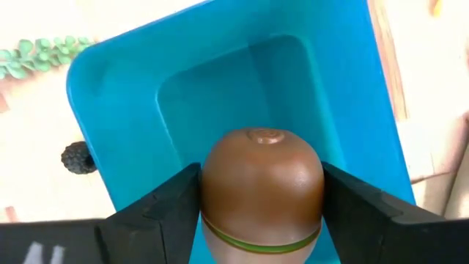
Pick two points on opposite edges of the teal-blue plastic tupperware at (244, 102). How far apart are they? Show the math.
Real span ~ 13.1 cm
Edges: (71, 106), (389, 99)
Span in the image = sqrt((389 - 71)**2 + (106 - 99)**2) = 318 px
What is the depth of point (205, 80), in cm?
16.0
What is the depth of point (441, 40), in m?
0.14
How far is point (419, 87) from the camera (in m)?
0.15
